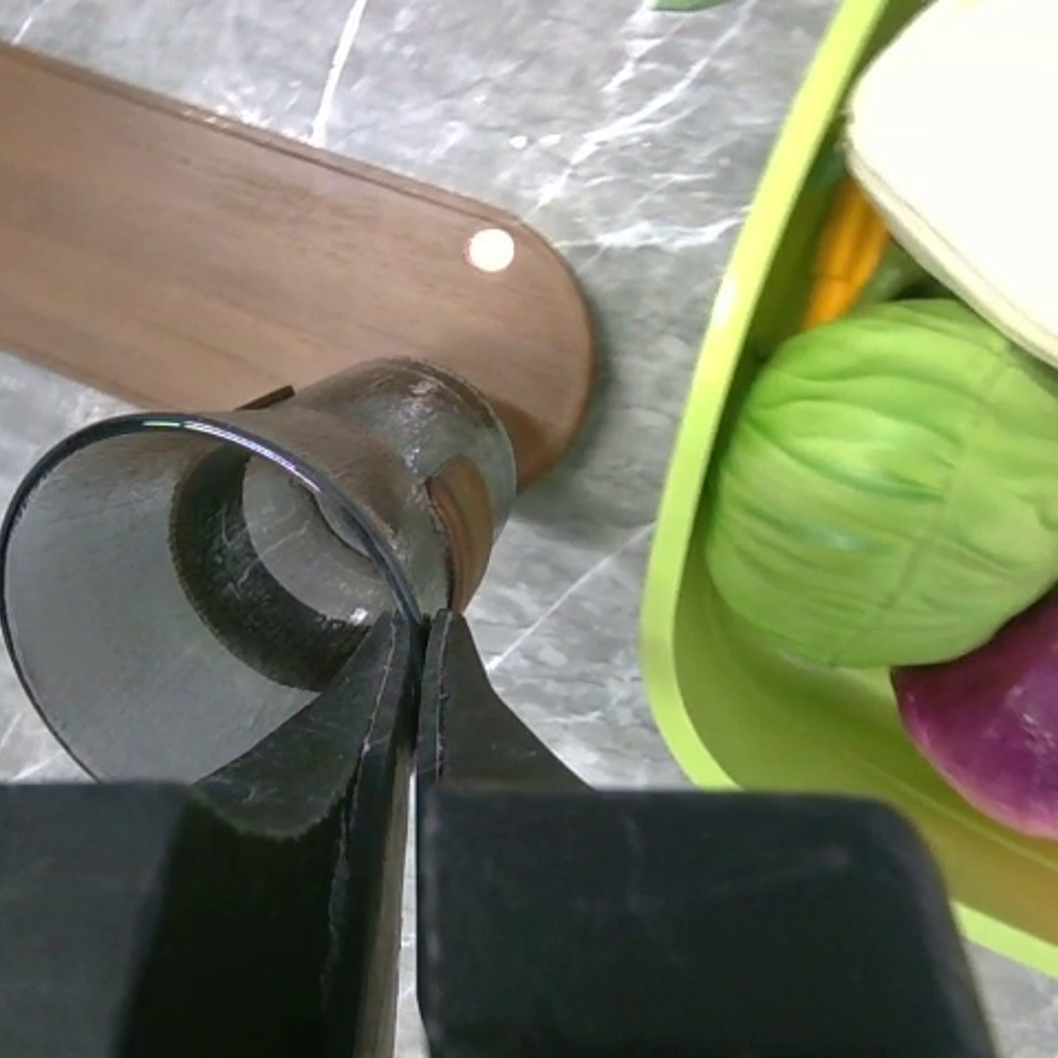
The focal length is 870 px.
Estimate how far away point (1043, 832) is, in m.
0.22
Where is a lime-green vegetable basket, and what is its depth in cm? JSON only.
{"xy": [757, 721], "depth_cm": 25.8}
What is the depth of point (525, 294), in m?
0.27
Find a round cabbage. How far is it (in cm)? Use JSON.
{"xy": [904, 490], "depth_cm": 18.3}
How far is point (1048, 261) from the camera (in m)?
0.18
